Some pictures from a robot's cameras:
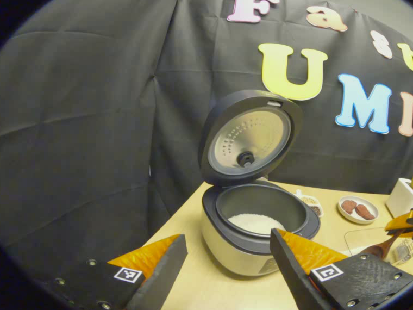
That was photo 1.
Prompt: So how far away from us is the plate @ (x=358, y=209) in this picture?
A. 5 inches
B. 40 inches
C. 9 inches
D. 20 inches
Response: D.

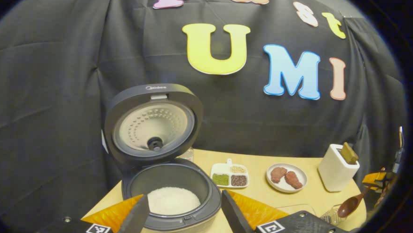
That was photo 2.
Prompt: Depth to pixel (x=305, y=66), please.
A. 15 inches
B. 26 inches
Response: B.

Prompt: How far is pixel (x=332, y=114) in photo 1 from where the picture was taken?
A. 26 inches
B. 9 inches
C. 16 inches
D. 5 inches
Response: A.

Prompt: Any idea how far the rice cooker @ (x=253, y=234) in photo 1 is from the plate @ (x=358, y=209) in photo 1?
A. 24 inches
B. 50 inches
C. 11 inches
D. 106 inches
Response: A.

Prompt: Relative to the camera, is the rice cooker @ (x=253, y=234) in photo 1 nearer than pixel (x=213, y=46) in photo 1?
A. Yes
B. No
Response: A.

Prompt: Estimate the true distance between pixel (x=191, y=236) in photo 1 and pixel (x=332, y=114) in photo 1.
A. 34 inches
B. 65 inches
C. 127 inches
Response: A.

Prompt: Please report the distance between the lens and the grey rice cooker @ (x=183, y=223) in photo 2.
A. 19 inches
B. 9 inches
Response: B.

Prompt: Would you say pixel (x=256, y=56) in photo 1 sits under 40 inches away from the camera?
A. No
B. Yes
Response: B.

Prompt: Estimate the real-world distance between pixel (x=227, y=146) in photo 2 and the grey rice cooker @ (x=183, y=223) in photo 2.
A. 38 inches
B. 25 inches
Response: B.

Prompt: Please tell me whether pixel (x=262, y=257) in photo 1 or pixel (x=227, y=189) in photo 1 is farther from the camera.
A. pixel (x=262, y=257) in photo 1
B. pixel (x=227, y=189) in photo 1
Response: B.

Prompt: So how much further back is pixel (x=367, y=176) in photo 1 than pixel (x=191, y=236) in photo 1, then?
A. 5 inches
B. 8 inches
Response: B.

